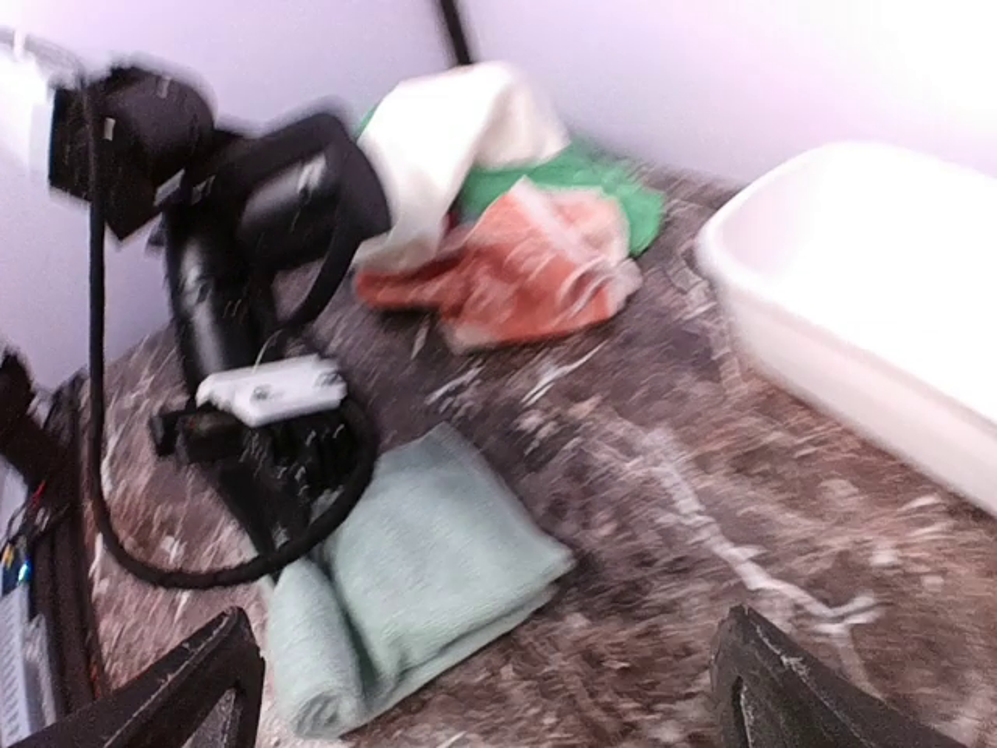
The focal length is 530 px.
Prompt: How should I move, left or right, to get my gripper in line with the small pale sage-green towel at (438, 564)?
Response: left

Prompt: Lateral offset, tool tip to the white basin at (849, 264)? Answer in centimeters.
Response: right: 28.8

Prompt: End effector frame, image vertical: up or down toward the white basin?
Response: up

Prompt: Does the TCP fall short of the small pale sage-green towel after 21 cm along its heading? (Y/N)
Response: N

